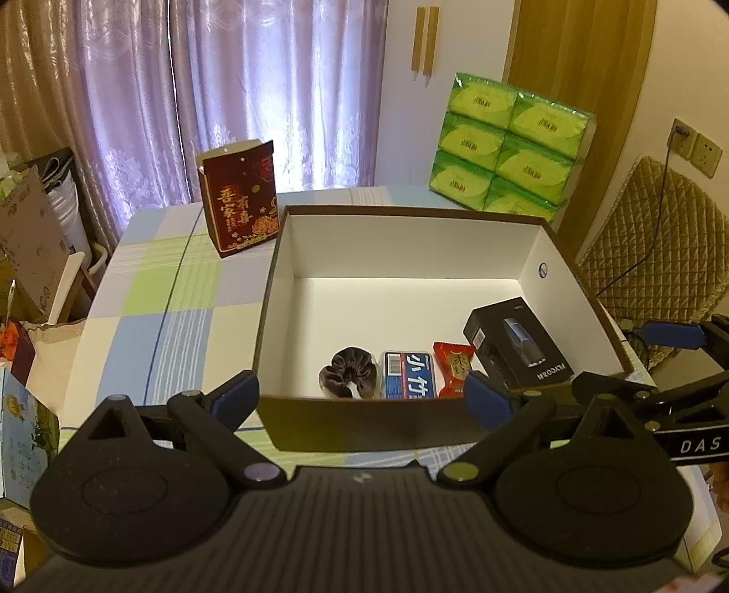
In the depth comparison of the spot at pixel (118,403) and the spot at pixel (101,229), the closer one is the spot at pixel (118,403).
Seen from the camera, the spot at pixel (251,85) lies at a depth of 44 inches.
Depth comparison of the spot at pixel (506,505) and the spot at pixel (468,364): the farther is the spot at pixel (468,364).
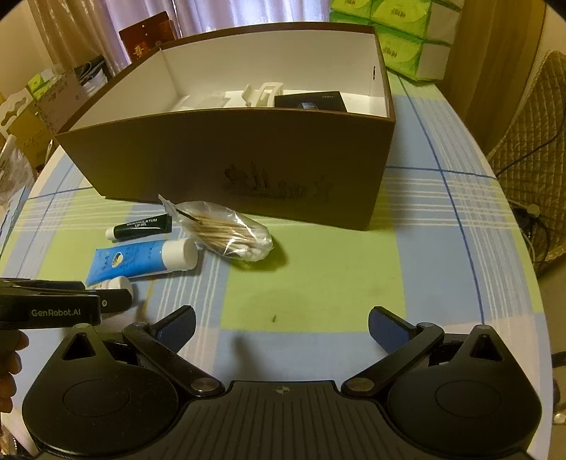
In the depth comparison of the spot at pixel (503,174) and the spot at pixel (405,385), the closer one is the spot at pixel (405,385).
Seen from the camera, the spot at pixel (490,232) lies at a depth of 8 inches.
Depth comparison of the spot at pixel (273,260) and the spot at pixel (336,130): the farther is the spot at pixel (273,260).
